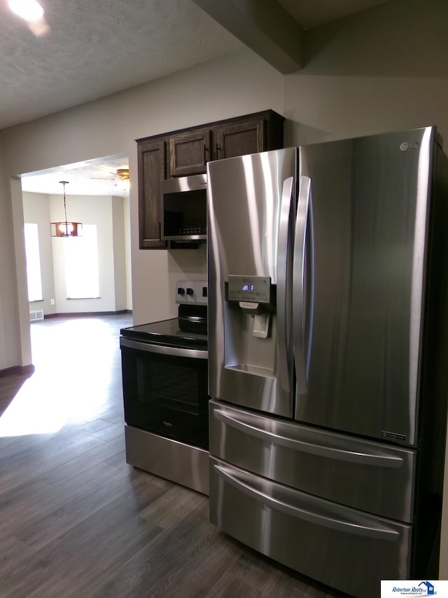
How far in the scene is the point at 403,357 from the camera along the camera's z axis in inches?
53.8

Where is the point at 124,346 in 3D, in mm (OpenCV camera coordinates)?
(-661, 316, 2514)

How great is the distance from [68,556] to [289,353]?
59.3 inches

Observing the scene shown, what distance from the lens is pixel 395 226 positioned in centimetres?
135

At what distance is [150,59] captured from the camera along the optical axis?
2.77m

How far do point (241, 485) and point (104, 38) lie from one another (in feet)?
9.31

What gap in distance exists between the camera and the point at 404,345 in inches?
53.5

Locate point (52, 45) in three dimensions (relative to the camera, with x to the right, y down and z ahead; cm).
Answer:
(-117, -173, 259)

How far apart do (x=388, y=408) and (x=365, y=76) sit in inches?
73.5

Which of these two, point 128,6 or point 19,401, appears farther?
point 19,401

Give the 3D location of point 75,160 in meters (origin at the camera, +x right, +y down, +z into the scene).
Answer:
(-1.49, -1.39, 3.80)

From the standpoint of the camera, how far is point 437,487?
5.95 ft

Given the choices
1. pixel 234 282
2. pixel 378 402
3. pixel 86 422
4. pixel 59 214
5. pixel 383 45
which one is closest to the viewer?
pixel 378 402

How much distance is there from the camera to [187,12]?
222cm

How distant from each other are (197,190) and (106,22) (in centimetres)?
113

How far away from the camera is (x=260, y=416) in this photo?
1.74 metres

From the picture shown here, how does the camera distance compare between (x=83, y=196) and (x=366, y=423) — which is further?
(x=83, y=196)

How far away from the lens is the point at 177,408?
2344mm

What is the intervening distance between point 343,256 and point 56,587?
6.28 ft

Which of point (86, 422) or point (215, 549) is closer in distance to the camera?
point (215, 549)

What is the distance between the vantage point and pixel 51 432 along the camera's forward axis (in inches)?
125

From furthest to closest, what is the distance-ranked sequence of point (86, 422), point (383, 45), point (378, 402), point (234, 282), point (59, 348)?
point (59, 348)
point (86, 422)
point (383, 45)
point (234, 282)
point (378, 402)

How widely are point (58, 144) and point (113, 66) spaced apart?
1.40 metres
